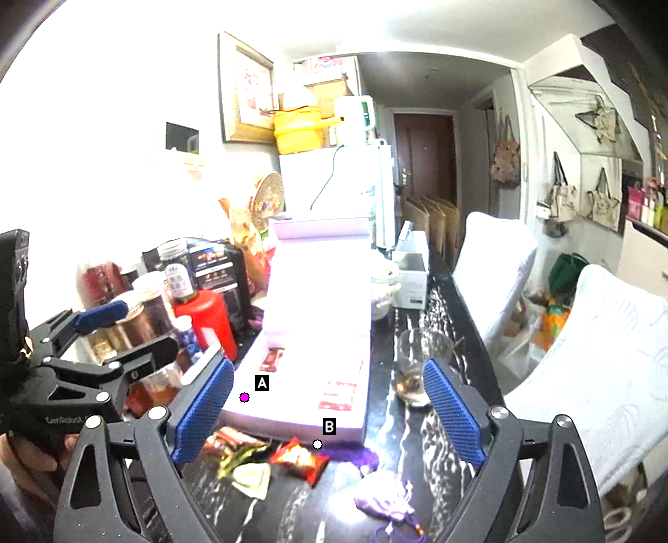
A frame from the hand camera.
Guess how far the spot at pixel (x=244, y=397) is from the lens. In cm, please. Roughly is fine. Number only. 42
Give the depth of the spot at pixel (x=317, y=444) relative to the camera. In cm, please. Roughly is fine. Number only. 33
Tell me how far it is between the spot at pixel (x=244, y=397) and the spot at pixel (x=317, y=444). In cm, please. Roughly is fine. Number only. 17
